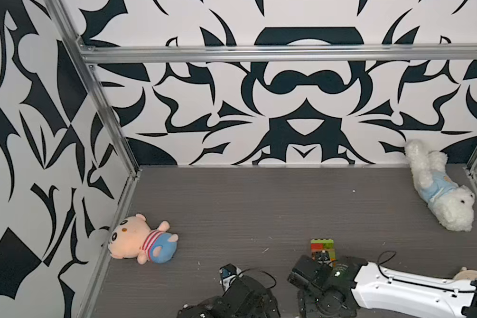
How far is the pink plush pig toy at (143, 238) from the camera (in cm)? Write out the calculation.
Physical size ≈ 18.7 cm
Opposite edges: (108, 231), (178, 246)
Apparent size = √((178 − 108)² + (246 − 231)²) = 72 px
Focal length ≈ 360 px
Distance from the camera = focal length × physical size / apparent size = 360 × 18.7 / 72 = 93.5 cm
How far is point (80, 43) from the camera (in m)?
0.92
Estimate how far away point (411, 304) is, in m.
0.53
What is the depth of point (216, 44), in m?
0.95
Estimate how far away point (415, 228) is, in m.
1.08
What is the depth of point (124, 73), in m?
1.01
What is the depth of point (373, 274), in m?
0.58
